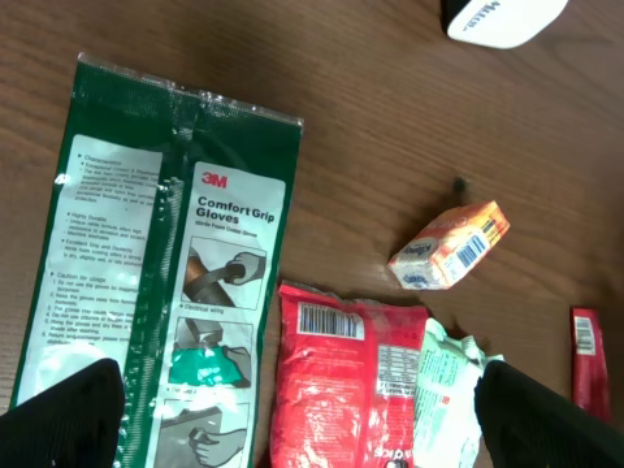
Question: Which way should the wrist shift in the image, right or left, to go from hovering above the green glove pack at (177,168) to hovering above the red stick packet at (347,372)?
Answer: Right.

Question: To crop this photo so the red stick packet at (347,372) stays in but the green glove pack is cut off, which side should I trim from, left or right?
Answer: Left.

